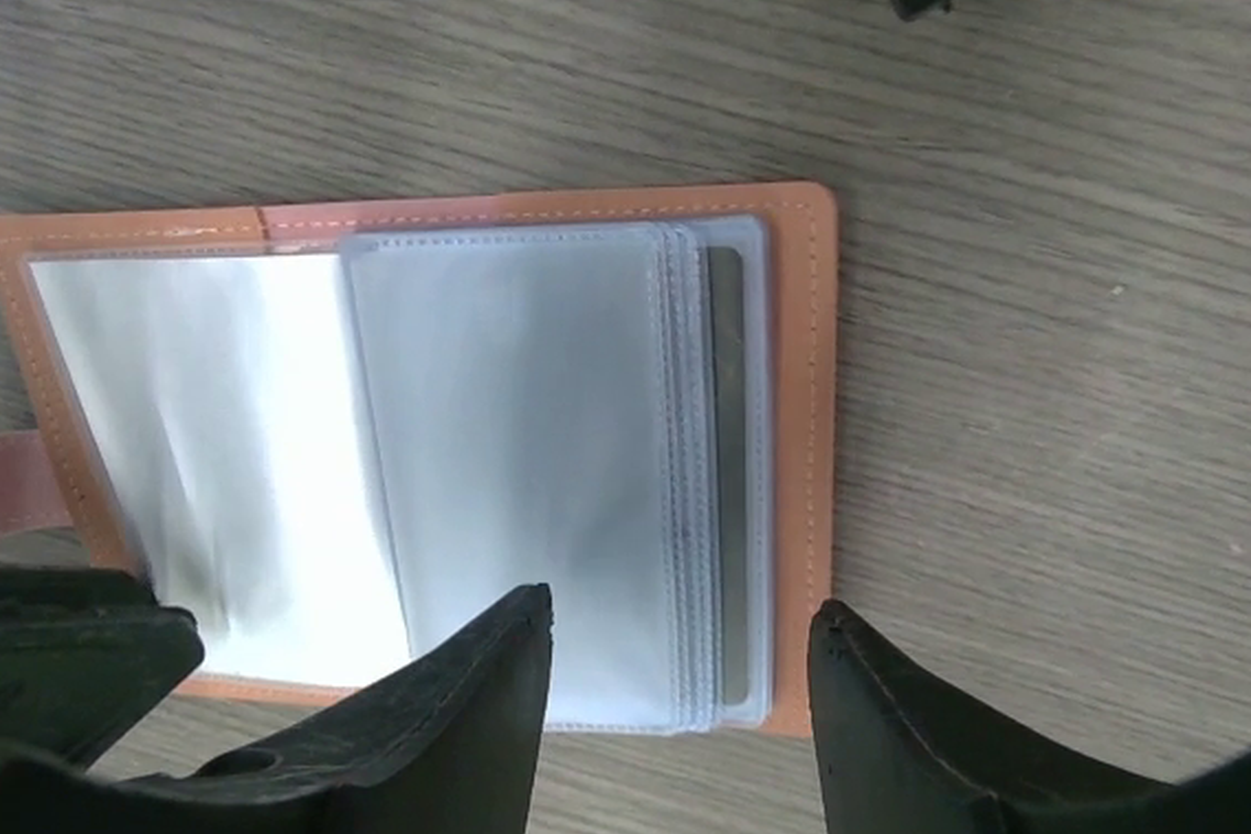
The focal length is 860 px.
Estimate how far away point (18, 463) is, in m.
0.179
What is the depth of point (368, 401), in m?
0.160
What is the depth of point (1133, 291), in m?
0.142
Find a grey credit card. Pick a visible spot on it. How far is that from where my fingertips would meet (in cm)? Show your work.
Where the fingertips would meet: at (675, 616), depth ≈ 14.9 cm
Grey credit card: at (724, 260), depth ≈ 14.1 cm
Forward = object depth − fingertip depth = 14.1 − 14.9 = -0.8 cm
Right of the fingertips ≈ 0.8 cm
Down from the fingertips ≈ -5.9 cm
Distance = √(forward² + right² + down²) = √((-0.8)² + 0.8² + (-5.9)²) = 6.0 cm
